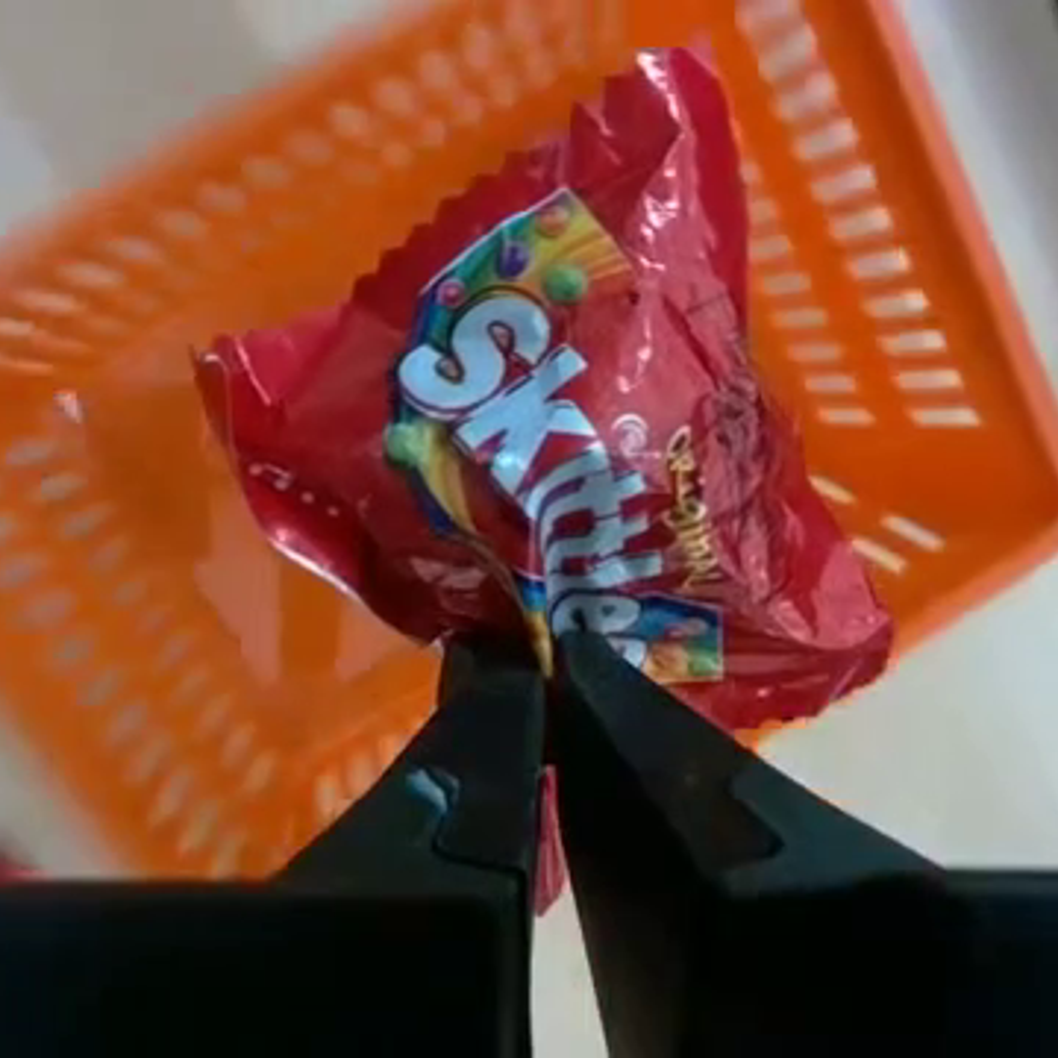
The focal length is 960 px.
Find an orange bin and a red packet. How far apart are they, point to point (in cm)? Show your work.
Orange bin: pixel (218, 700), depth ≈ 17.5 cm
Red packet: pixel (506, 430), depth ≈ 10.3 cm
Gap across the image ≈ 6.5 cm
Depth gap = 17.5 - 10.3 = 7.2 cm
Straight-line distance = sqrt(gap across the image^2 + depth gap^2) = sqrt(6.5^2 + 7.2^2) = 9.7 cm
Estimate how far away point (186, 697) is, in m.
0.167
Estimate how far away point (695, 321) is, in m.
0.109
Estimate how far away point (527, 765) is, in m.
0.075
